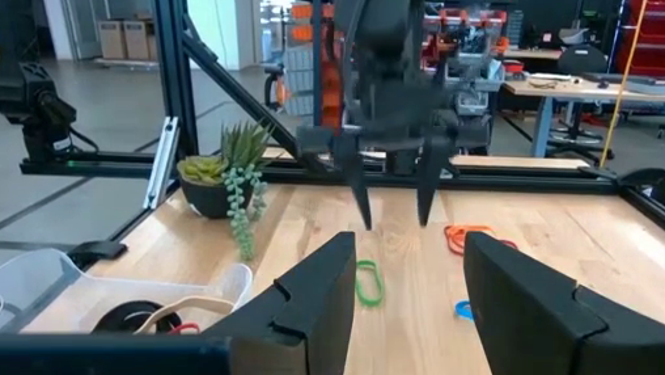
Based on this photo, what's the distance between the point at x=619, y=144 and the plant seen at x=229, y=176? Answer in a sentence. Measured point to point, the point at x=619, y=144 and the plant seen at x=229, y=176 are 374.0 cm apart.
I'd like to know which is nearer the camera: the point at x=563, y=180 or the plant seen at x=229, y=176. Answer in a sentence. Of the point at x=563, y=180 and the plant seen at x=229, y=176, the lower depth value goes to the plant seen at x=229, y=176.
Give me the range from the camera to the point at x=5, y=240. Answer in a sentence. Seen from the camera, the point at x=5, y=240 lies at a depth of 211.2 cm.
